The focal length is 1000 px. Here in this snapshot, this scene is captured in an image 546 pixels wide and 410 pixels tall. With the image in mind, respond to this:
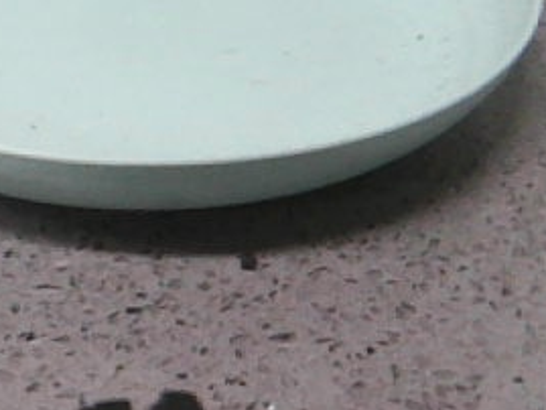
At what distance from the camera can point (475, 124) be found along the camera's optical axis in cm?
25.3

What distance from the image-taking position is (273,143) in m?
0.232

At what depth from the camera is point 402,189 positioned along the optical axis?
228mm

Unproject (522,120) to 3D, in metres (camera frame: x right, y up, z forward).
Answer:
(0.060, 0.021, 0.256)

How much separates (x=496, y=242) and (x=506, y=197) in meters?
0.017

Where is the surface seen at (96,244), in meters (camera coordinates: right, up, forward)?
(-0.036, -0.008, 0.201)

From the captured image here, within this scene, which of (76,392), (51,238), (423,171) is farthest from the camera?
(423,171)

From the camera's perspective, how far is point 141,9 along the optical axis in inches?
10.88

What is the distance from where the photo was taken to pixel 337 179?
0.672 ft

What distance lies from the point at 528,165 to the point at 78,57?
112 mm

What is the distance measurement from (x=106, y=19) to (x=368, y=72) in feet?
0.236

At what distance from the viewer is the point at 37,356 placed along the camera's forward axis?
0.577 feet

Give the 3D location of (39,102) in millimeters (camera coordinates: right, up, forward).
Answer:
(-56, 25, 235)

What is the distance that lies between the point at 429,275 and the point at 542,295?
22 mm

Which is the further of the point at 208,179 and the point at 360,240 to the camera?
the point at 360,240

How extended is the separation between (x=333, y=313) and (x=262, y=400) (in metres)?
0.027

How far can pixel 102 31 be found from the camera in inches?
10.41

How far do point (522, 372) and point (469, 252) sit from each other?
0.107 feet

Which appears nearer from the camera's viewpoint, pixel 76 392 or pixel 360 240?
pixel 76 392

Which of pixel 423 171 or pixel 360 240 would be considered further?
pixel 423 171

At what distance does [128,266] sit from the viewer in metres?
0.198

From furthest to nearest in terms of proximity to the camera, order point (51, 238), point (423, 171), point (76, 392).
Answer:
point (423, 171) → point (51, 238) → point (76, 392)

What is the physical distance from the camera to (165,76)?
25.0 centimetres
